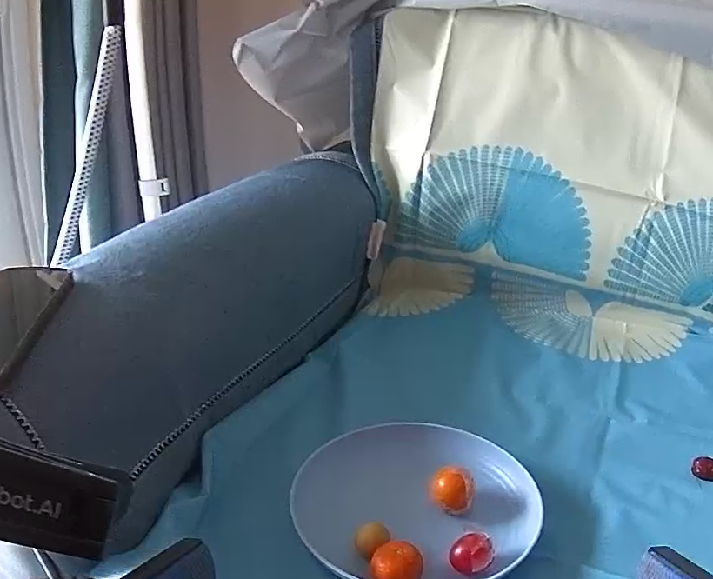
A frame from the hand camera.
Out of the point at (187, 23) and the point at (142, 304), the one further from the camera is the point at (187, 23).
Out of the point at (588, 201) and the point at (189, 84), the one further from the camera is the point at (189, 84).
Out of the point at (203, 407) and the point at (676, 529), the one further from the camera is the point at (203, 407).
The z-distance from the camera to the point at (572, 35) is 30.2 inches.
